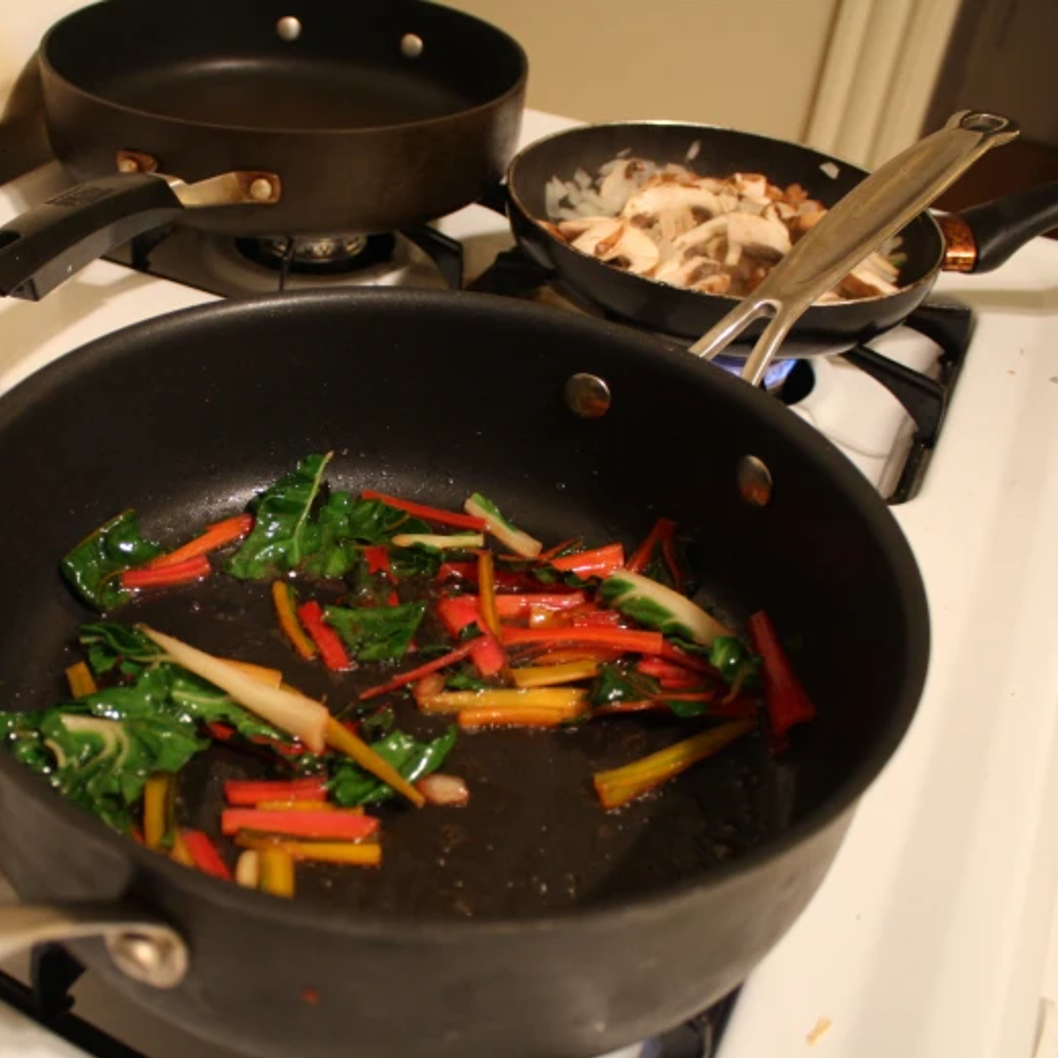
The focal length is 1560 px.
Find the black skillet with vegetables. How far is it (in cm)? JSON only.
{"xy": [404, 724], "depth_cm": 50.0}
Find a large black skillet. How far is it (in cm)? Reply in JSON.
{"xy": [531, 828], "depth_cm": 46.4}
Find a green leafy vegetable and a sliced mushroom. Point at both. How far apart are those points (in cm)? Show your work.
Green leafy vegetable: pixel (102, 743), depth ≈ 45.9 cm
Sliced mushroom: pixel (738, 237), depth ≈ 64.4 cm
Gap across the image ≈ 29.7 cm
Depth gap = 64.4 − 45.9 = 18.5 cm
Distance = √(gap across the image² + depth gap²) = √(29.7² + 18.5²) = 35.0 cm
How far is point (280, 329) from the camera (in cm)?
54.7
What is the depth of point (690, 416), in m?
0.530
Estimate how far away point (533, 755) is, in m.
0.492
